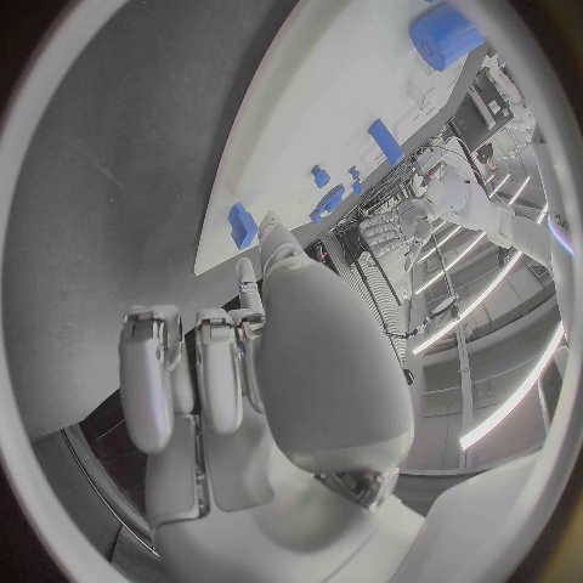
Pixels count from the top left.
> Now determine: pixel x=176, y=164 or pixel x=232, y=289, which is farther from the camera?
pixel x=232, y=289
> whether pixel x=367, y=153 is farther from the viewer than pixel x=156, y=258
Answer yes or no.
yes
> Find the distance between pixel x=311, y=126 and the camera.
80 mm
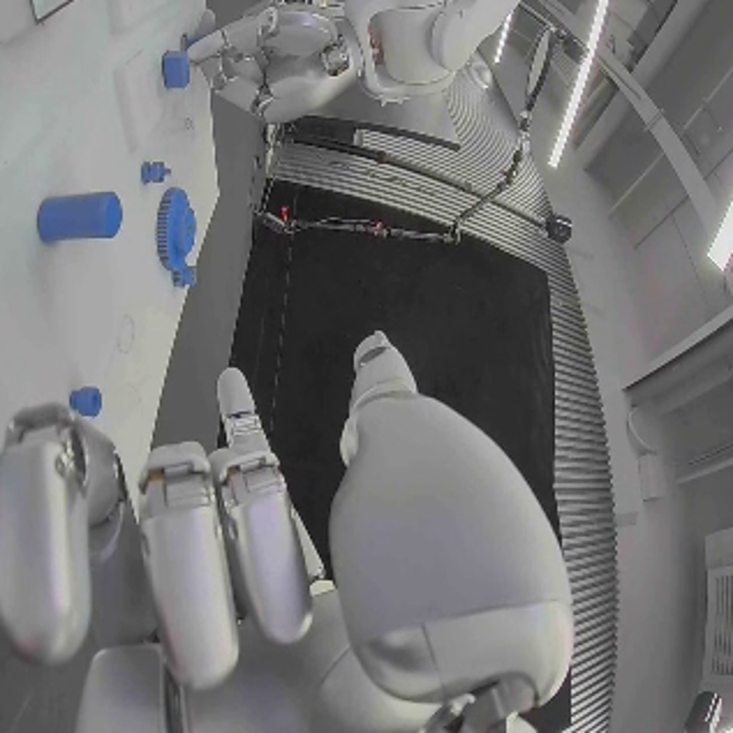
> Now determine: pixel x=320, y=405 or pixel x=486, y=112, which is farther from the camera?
pixel x=486, y=112
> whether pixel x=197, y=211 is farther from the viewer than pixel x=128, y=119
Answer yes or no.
yes
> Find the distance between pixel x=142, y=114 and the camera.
153 mm
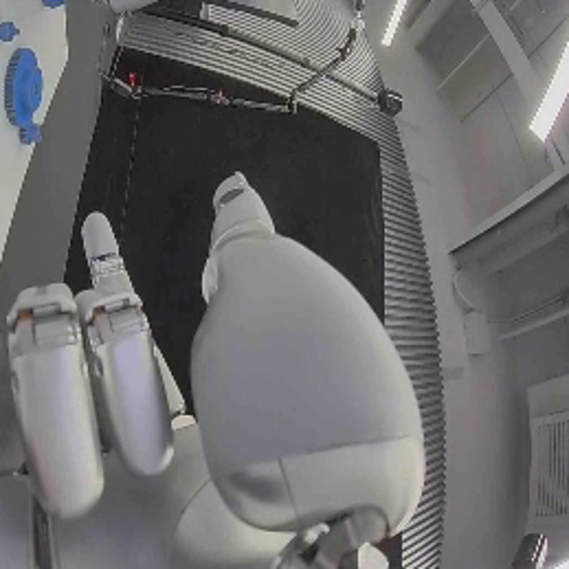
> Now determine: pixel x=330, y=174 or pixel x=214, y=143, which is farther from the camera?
pixel x=330, y=174
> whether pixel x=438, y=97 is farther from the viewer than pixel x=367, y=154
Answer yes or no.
yes
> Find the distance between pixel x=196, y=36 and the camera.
980 mm
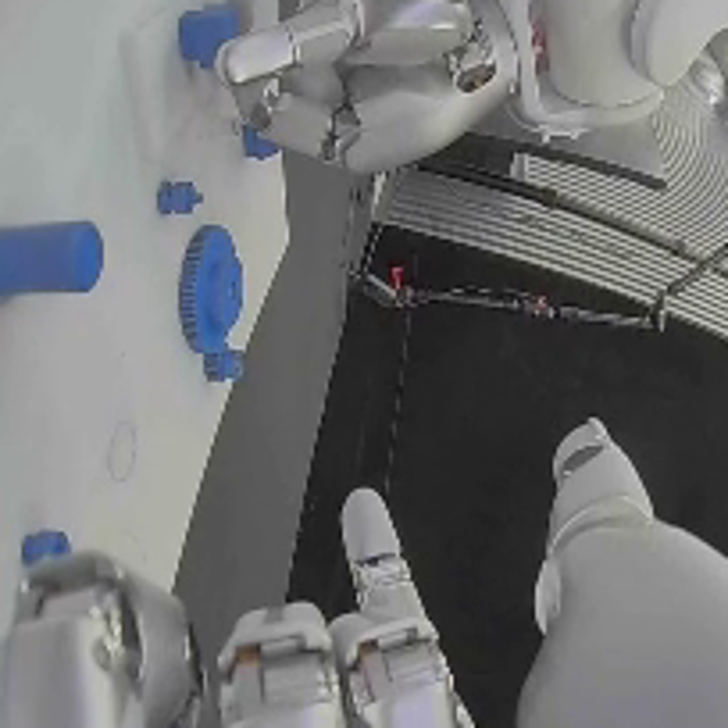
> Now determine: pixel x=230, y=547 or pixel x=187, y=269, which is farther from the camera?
pixel x=230, y=547
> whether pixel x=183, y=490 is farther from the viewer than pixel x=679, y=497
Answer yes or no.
no
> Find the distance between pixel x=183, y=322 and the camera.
285 mm
